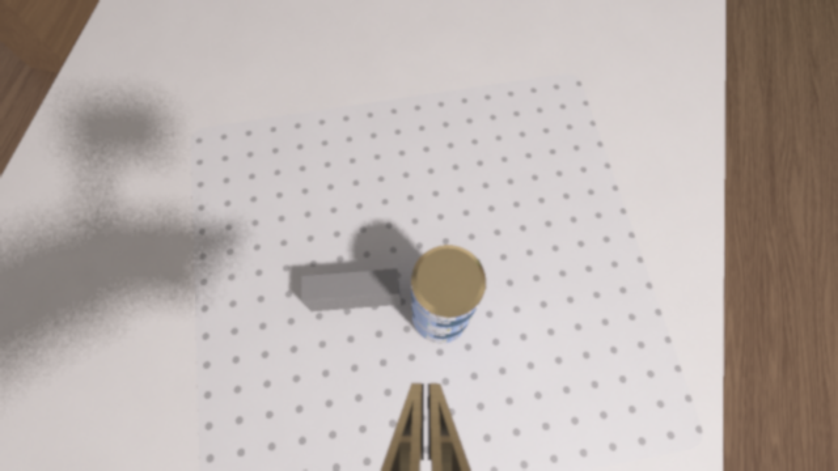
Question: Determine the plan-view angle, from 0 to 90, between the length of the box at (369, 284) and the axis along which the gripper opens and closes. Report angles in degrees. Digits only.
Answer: 5

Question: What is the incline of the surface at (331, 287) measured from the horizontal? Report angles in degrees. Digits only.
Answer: 0

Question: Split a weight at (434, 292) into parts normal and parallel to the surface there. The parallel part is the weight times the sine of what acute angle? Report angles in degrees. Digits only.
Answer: 0

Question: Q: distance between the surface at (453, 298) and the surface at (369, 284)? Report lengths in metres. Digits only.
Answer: 0.116

